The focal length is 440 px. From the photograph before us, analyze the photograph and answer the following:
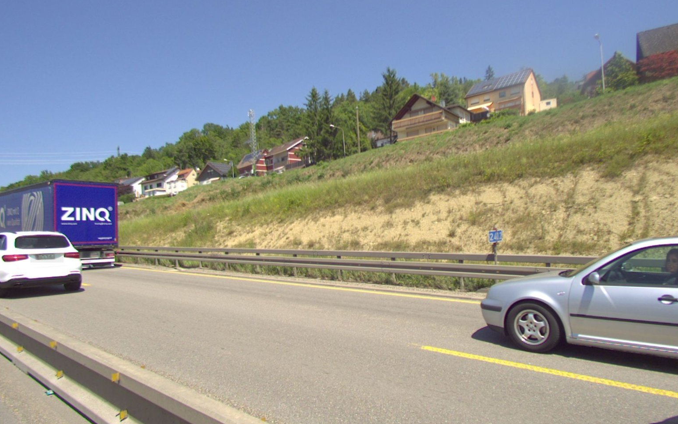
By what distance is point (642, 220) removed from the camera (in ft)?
40.3

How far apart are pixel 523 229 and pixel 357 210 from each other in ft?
28.0

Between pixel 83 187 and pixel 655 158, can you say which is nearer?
pixel 655 158

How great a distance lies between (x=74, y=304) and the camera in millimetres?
10067

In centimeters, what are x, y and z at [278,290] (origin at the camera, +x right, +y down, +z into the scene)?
(-161, 203, 1170)

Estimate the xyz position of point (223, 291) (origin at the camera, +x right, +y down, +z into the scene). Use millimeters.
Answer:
(-3029, 2032, 11597)

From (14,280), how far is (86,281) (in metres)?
1.36

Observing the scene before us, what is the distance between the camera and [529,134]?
33.6 m

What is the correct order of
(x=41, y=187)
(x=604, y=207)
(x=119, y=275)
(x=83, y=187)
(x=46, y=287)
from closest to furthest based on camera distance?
(x=46, y=287)
(x=604, y=207)
(x=119, y=275)
(x=83, y=187)
(x=41, y=187)

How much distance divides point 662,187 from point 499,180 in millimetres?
5594

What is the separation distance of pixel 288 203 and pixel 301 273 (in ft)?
37.2

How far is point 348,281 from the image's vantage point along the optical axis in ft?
41.6

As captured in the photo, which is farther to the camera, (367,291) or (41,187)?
(41,187)

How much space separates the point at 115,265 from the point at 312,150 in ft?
184

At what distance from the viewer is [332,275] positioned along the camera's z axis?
43.7 ft

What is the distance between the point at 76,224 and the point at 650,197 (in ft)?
68.5

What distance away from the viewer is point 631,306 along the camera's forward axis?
447 centimetres

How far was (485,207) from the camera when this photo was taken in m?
16.3

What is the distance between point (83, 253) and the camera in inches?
422

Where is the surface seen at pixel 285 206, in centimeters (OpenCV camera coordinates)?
(-302, -31, 2520)

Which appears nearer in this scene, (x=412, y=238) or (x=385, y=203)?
(x=412, y=238)

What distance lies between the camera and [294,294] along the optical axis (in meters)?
10.6

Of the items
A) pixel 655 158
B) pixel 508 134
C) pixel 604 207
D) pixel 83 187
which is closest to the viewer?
pixel 604 207
